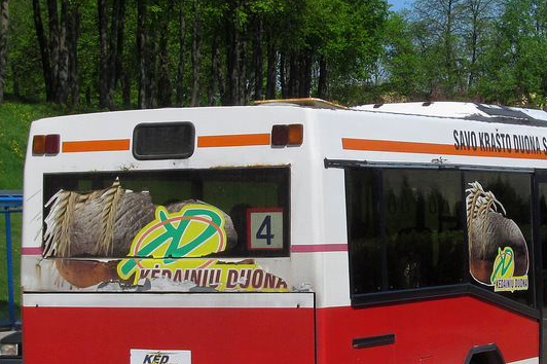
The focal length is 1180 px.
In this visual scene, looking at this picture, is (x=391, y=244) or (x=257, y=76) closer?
(x=391, y=244)

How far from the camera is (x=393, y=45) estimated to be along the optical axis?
7043cm

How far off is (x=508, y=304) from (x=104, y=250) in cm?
350

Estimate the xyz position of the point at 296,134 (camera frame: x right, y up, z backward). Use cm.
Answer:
(16, 32, -797)

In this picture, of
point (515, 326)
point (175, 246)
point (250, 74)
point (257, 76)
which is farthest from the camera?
point (250, 74)

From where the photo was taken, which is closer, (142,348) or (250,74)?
(142,348)

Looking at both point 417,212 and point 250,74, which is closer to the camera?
point 417,212

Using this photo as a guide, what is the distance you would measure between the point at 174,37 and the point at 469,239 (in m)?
51.6

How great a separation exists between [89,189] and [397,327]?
8.05ft

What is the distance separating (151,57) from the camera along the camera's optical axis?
6098 cm

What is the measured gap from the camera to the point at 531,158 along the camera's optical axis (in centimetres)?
1060

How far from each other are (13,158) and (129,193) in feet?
99.4

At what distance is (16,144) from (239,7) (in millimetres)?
13023

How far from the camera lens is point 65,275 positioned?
876cm

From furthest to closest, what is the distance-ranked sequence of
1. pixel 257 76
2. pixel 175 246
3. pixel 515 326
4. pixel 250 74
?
pixel 250 74
pixel 257 76
pixel 515 326
pixel 175 246

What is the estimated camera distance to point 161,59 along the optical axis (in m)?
58.2

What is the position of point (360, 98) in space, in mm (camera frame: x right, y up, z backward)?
(5393, 5199, -72989)

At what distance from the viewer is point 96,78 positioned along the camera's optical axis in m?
73.0

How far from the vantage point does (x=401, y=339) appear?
337 inches

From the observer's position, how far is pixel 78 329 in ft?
28.5

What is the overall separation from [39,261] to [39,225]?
267 mm

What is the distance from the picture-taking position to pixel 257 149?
26.5 feet

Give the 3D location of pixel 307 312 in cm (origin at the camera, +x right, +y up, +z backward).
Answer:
(23, -85, -783)
